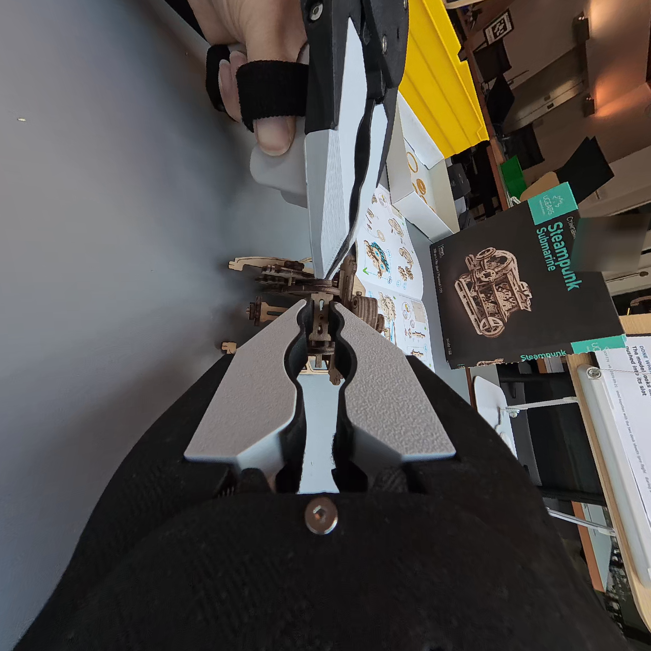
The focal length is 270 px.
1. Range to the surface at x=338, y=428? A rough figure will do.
Roughly 8 centimeters from the viewpoint.
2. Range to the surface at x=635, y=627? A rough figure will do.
Roughly 324 centimeters from the viewpoint.
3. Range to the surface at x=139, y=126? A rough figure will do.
Roughly 15 centimeters from the viewpoint.
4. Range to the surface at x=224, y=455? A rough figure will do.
Roughly 6 centimeters from the viewpoint.
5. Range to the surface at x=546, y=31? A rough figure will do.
Roughly 439 centimeters from the viewpoint.
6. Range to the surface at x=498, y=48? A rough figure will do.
Roughly 352 centimeters from the viewpoint.
